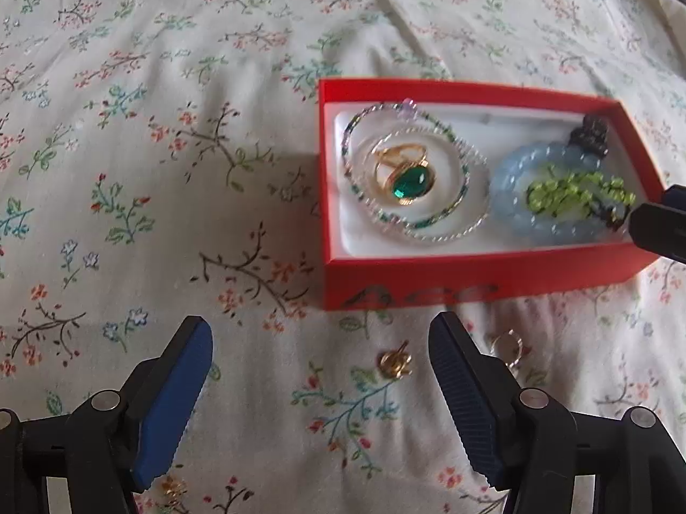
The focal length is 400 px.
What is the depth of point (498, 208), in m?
0.163
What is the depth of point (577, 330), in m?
0.168
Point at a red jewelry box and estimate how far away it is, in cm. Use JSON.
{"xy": [455, 277], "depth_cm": 14.8}
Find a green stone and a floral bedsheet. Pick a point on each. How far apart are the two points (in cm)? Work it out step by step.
Green stone: at (413, 183), depth: about 16.2 cm
Floral bedsheet: at (107, 132), depth: about 21.8 cm
Difference in the image plane: about 17.8 cm
Depth difference = 21.8 - 16.2 = 5.6 cm
Total distance = sqrt(difference in the image plane^2 + depth difference^2) = sqrt(17.8^2 + 5.6^2) = 18.7 cm
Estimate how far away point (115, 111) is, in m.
0.228
